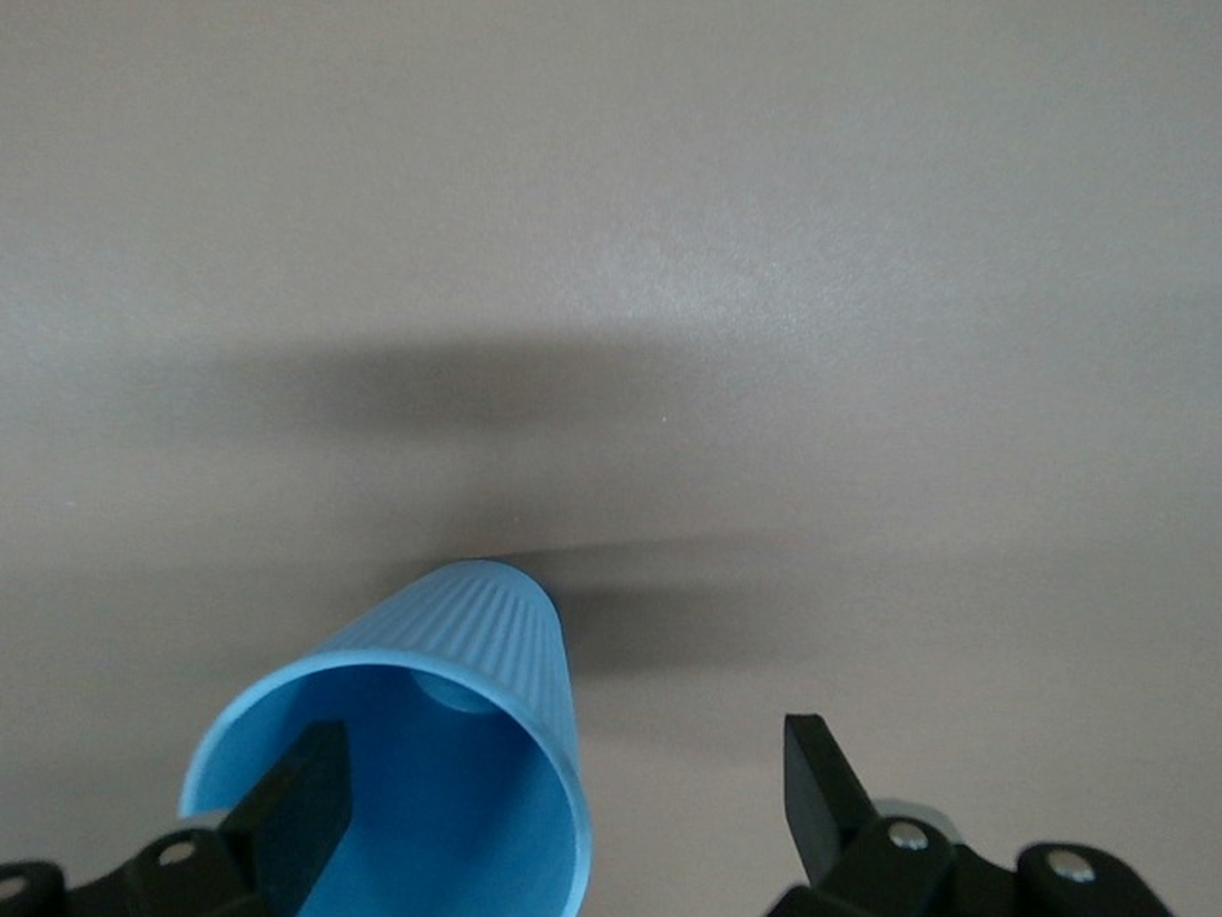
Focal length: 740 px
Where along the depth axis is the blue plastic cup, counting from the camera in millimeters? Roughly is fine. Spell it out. Two hundred fifty millimetres.
